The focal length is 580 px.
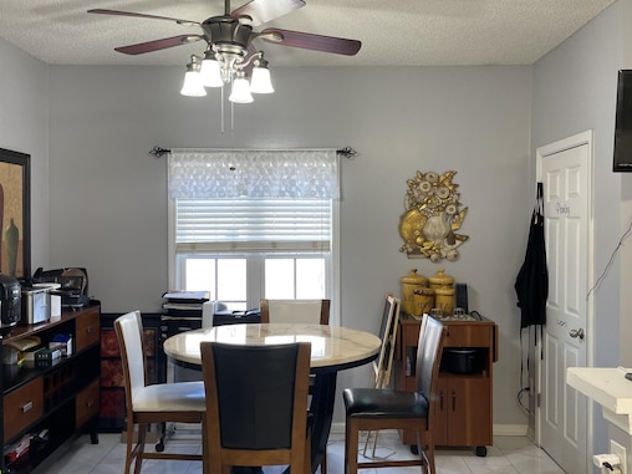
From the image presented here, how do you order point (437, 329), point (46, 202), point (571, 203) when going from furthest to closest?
point (46, 202), point (571, 203), point (437, 329)

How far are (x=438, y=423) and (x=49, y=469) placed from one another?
245 cm

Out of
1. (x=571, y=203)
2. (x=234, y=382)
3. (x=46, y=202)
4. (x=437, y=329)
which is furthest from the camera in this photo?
(x=46, y=202)

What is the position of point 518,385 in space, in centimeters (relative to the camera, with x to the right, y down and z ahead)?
(146, 107, 424)

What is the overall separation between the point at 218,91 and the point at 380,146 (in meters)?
1.25

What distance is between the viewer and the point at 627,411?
1.43 m

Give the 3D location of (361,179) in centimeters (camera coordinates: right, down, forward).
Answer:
(33, -42, 427)

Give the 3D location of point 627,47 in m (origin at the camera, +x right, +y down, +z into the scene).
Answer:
(1.55, -0.94, 2.94)

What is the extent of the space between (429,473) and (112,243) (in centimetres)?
271

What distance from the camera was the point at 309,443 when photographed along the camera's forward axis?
2762mm

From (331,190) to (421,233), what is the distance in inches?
28.3

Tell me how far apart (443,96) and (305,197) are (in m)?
1.25

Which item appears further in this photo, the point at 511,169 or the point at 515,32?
the point at 511,169

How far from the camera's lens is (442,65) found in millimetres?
4248

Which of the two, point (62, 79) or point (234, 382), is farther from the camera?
point (62, 79)

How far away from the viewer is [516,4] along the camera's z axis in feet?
10.2

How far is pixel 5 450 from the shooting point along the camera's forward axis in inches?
115

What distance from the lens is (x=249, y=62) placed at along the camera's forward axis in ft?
8.66

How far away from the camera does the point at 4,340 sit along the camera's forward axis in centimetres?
279

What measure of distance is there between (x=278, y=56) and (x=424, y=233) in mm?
1623

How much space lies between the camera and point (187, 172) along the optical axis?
4.20 m

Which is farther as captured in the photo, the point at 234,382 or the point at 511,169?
the point at 511,169

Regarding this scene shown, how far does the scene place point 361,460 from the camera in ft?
12.0
